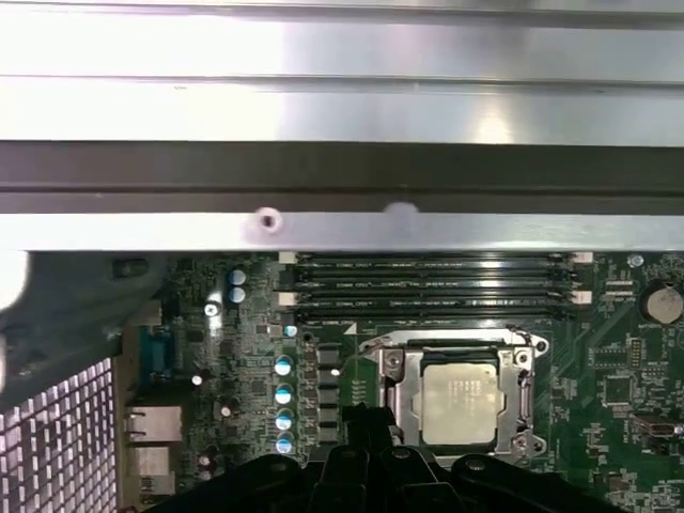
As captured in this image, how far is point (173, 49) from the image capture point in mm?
232

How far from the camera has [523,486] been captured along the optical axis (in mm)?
101

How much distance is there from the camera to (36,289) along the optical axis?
0.09m

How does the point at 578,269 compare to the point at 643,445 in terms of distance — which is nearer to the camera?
the point at 578,269

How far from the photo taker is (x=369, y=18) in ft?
0.79

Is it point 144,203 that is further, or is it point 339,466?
point 339,466

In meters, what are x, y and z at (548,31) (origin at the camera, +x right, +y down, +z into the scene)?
(0.121, -0.135, 0.244)

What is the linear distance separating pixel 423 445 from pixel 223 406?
108mm

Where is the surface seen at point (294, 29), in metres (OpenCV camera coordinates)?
(-0.027, -0.131, 0.237)

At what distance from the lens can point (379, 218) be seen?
7.5cm

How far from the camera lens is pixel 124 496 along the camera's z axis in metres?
0.20

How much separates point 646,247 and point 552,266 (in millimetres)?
160

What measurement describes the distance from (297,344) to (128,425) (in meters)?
0.09

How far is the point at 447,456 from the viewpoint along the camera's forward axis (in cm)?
22.6

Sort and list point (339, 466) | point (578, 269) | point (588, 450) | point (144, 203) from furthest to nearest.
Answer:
point (588, 450), point (578, 269), point (339, 466), point (144, 203)

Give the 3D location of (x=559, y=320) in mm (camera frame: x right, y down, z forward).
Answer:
(117, 31, 226)

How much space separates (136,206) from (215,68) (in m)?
0.19

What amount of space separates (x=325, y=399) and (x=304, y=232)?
0.17m

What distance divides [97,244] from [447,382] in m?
0.19

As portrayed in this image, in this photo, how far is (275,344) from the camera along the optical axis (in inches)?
8.95

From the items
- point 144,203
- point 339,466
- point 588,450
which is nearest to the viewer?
point 144,203

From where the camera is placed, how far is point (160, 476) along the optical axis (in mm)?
212
